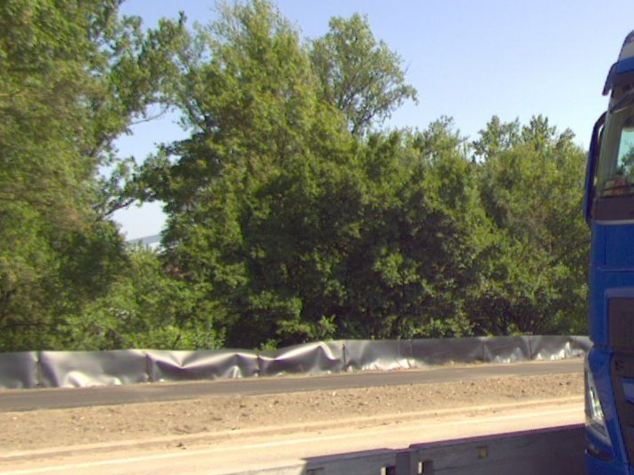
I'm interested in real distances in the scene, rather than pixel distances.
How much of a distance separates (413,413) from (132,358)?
18.6 feet

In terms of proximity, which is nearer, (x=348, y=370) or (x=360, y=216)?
(x=348, y=370)

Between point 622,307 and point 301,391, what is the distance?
269 inches

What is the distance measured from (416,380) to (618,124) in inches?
304

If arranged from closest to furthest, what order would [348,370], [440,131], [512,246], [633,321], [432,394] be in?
[633,321]
[432,394]
[348,370]
[512,246]
[440,131]

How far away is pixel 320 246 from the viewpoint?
19.3 meters

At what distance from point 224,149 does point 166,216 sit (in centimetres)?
198

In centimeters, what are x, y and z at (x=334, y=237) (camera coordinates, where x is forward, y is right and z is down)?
(1831, 39, 1)

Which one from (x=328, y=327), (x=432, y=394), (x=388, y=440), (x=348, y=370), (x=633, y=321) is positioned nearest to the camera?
(x=633, y=321)

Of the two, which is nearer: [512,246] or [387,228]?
[387,228]

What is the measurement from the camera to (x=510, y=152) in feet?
95.8

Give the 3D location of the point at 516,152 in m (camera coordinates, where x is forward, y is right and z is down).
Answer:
(28.82, 6.63, -2.73)

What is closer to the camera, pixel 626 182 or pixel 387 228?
pixel 626 182

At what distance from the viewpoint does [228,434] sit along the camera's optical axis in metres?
9.81

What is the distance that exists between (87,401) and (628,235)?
24.1 ft

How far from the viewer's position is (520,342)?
19.9 meters

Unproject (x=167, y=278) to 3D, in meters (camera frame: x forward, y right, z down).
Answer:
(18.29, -2.94, 0.82)

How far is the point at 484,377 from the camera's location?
46.4 ft

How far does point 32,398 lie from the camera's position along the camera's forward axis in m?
11.4

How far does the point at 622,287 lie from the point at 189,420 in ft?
19.4

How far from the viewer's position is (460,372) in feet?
49.6

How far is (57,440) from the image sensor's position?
9171mm

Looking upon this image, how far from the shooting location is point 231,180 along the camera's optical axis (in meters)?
20.5
